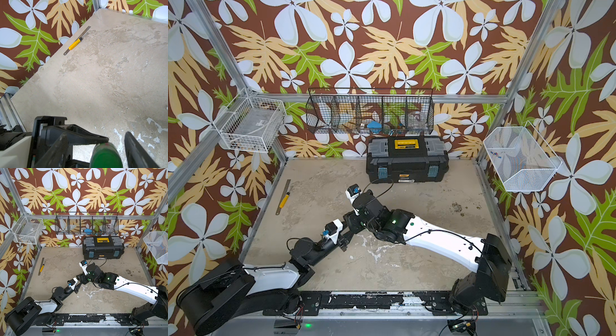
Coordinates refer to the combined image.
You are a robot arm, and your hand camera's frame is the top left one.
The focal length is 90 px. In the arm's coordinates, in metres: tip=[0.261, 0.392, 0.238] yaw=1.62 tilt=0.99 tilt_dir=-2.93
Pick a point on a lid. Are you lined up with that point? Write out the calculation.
Lid: at (107, 155)
Spot straight below the gripper: (102, 138)
Offset right in the image ≈ 0.009 m
Offset up in the image ≈ -0.014 m
Image right, in the arm's axes = (cos(yaw), sin(yaw)) = (cos(1.62), sin(1.62)) = (-0.049, 0.999)
Image up, in the arm's axes = (-sin(yaw), cos(yaw)) = (-0.999, -0.049)
Move = offset right × image right + offset up × image up = 0.009 × (-0.049, 0.999) + (-0.014) × (-0.999, -0.049) = (0.014, 0.010) m
Goal = tip + move = (0.261, 0.392) + (0.014, 0.010) = (0.275, 0.402) m
Distance to move = √(0.014² + 0.010²) = 0.017 m
Lined up (within 0.02 m)? 0.017 < 0.02, so yes
